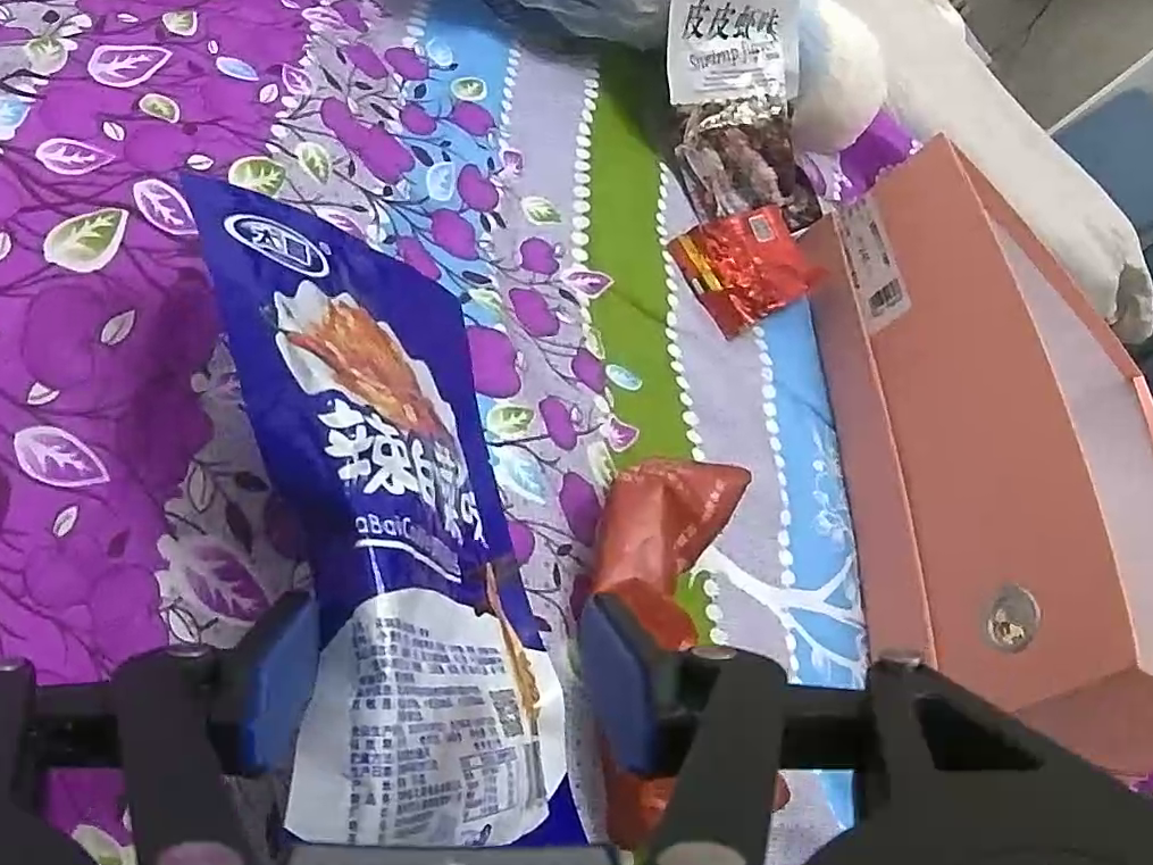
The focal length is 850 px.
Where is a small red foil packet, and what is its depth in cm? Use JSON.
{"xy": [745, 264], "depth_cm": 38.2}
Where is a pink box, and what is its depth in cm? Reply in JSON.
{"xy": [1012, 451], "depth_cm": 29.8}
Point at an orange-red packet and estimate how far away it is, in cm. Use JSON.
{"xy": [666, 525], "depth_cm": 24.8}
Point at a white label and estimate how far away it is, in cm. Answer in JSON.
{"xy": [740, 76], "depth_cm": 41.6}
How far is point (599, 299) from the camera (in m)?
0.34
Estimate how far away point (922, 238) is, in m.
0.38
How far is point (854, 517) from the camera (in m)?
0.36
